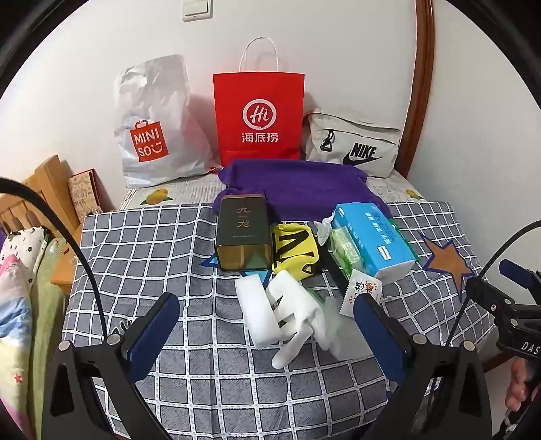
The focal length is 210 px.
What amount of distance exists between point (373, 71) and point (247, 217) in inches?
28.01

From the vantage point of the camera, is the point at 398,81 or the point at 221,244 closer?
the point at 221,244

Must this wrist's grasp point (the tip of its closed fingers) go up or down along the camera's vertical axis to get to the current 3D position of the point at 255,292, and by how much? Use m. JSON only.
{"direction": "down", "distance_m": 0.030}

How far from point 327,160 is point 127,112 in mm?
537

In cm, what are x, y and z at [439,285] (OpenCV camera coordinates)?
(32.3, 9.3, 28.1)

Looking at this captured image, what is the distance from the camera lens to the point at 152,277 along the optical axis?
11.79 inches

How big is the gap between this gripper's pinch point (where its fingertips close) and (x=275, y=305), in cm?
11.2

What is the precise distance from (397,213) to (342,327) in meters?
0.34

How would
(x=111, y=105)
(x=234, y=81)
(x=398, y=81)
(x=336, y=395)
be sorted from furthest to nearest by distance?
1. (x=398, y=81)
2. (x=111, y=105)
3. (x=234, y=81)
4. (x=336, y=395)

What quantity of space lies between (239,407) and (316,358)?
11.4 centimetres

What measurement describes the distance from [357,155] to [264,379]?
0.59 m

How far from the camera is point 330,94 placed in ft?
1.84

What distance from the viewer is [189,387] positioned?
0.19m

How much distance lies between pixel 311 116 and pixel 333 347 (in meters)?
0.57

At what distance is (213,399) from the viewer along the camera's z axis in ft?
0.59

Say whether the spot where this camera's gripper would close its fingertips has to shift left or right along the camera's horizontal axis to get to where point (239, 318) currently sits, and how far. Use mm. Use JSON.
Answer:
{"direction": "left", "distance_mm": 37}

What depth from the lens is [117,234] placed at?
35.5cm

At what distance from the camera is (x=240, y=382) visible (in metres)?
0.20

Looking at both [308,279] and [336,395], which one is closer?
[336,395]

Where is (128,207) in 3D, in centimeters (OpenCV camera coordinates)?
(-34.7, -6.8, 43.2)

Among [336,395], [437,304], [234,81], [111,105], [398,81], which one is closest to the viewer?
[336,395]

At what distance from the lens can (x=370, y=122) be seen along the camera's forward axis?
1.725 ft

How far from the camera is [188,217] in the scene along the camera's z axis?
15.22 inches

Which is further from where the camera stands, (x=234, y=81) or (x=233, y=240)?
(x=234, y=81)

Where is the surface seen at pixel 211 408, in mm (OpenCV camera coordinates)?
(-64, 198, 171)

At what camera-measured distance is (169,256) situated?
1.082 feet

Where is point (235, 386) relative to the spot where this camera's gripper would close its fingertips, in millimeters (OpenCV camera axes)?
(-37, 141, 63)
